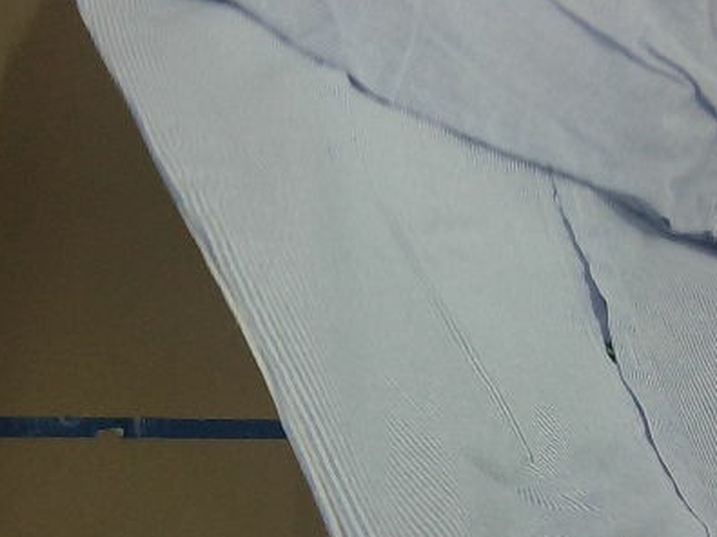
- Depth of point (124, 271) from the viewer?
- 41.5 cm.
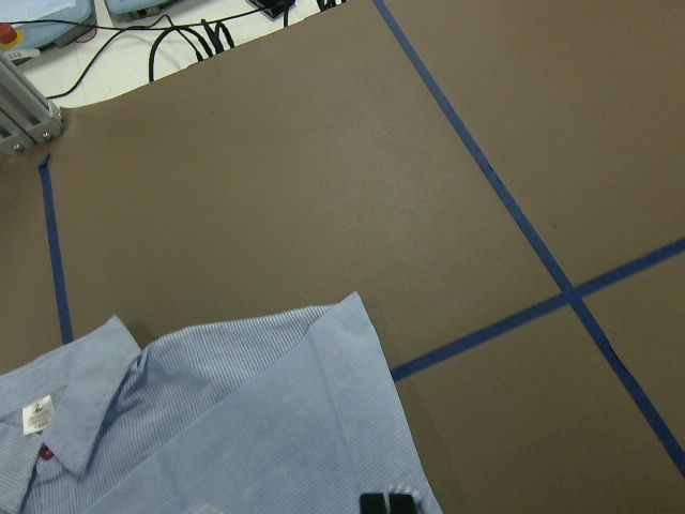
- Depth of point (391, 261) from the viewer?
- 41.5 cm.
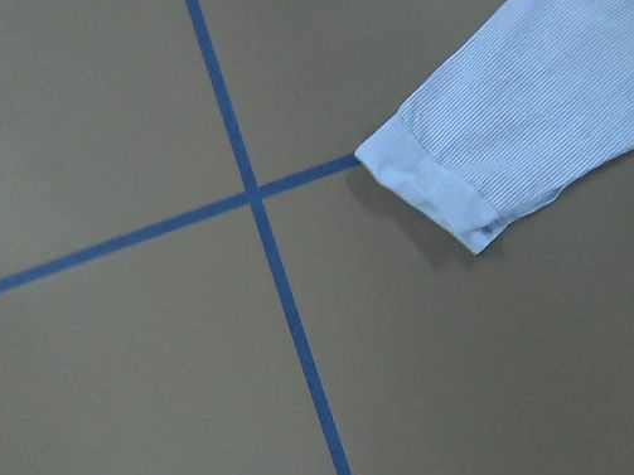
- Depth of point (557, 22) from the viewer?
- 44.6 cm.
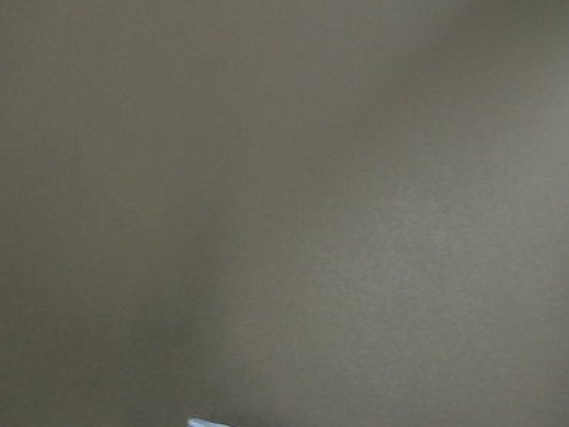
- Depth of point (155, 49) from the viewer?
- 27.7 cm.
